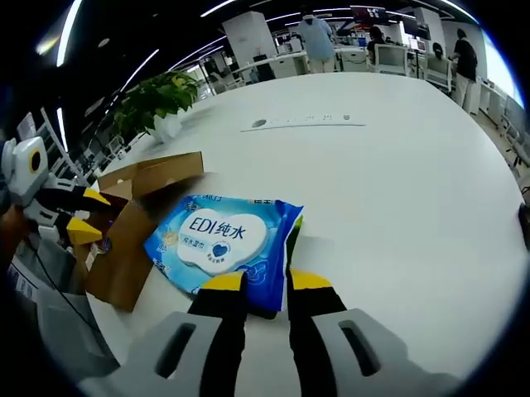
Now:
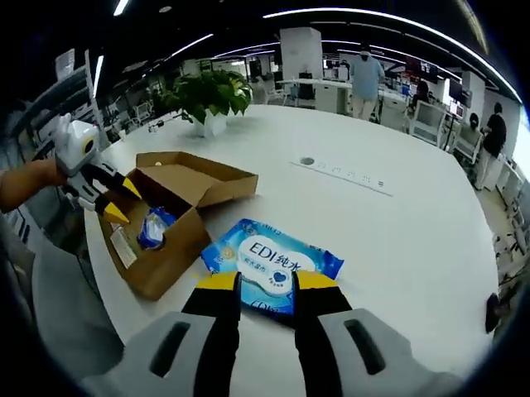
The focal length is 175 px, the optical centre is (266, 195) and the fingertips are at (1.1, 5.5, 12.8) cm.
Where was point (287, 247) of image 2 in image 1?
[231, 212]
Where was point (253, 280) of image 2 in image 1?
[192, 262]
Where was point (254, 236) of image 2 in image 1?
[196, 212]
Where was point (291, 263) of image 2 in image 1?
[234, 229]
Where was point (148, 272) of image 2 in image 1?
[107, 280]
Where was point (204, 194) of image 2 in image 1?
[133, 184]
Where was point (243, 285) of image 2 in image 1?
[185, 271]
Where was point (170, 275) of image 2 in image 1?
[131, 278]
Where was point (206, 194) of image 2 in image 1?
[135, 182]
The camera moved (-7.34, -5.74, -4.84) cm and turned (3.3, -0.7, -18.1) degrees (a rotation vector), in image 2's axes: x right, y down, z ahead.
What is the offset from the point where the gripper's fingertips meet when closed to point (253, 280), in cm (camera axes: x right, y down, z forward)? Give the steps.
In image 1: (192, 262)
Lens distortion: too large to triangulate
Depth: about 19.9 cm
Right of the camera: about -1.5 cm
Down from the camera: about 10.6 cm
Offset = (right, down, depth) - fingertips = (-1.5, 10.6, 19.9) - (1.1, 5.5, 12.8) = (-2.6, 5.1, 7.1) cm
Would closing now pinch that exact spot? no
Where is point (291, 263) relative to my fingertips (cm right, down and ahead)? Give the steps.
In image 1: (234, 229)
Lens distortion: small
Without the rotation = (234, 229) rotated by (-3.3, 0.7, 18.1) degrees = (225, 228)
Disparity in x = 225 - 291 = -66 px
Pixels from centre = 225 - 266 = -41 px
Depth = (focal length * move right - pixels from centre * move ahead) / disparity = (175 * (-7.34) - (-41) * (-4.84)) / (-66) = (-1284.5 - 198.44) / (-66) = -1482.94 / (-66) = 22.5 cm
Right of the camera: about 3.5 cm
Down from the camera: about 9.3 cm
Offset = (right, down, depth) - fingertips = (3.5, 9.3, 22.5) - (1.1, 5.5, 12.8) = (2.4, 3.8, 9.7) cm
Would closing now pinch that exact spot? no
